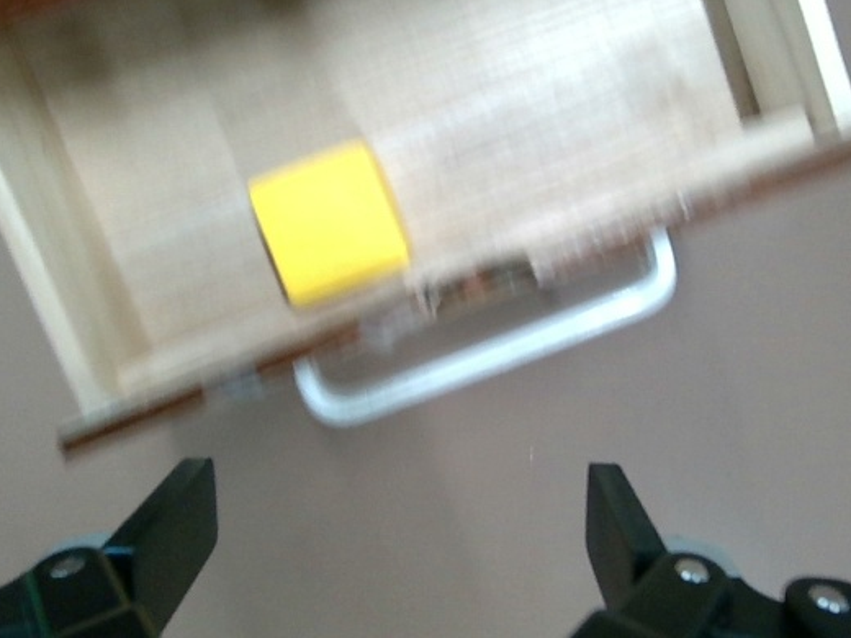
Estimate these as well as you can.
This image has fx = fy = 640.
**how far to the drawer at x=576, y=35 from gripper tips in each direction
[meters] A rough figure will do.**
It needs 0.07 m to the right, 0.14 m up and 0.14 m forward.

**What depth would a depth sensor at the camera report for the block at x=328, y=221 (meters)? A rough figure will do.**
Roughly 0.24 m.

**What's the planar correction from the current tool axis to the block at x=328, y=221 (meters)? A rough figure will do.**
I'd say 0.03 m to the left and 0.06 m up.

